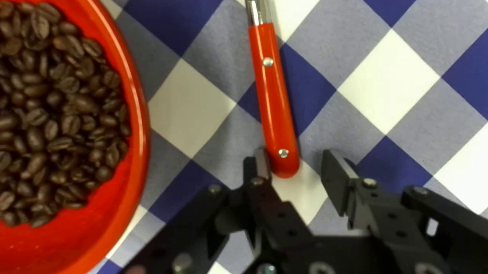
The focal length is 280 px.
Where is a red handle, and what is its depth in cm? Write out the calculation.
Pixel: (280, 140)
Opposite edges: (258, 25), (287, 177)
Size in pixels = √((287 − 258)² + (177 − 25)²) = 155 px
True size ≈ 8.5 cm
Distance from the camera = focal length × true size / size in pixels = 280 × 8.5 / 155 = 15.4 cm
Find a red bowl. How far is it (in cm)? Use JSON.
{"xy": [63, 247], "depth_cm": 14.5}
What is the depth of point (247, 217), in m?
0.119
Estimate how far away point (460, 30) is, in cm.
15.6
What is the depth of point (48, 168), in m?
0.150
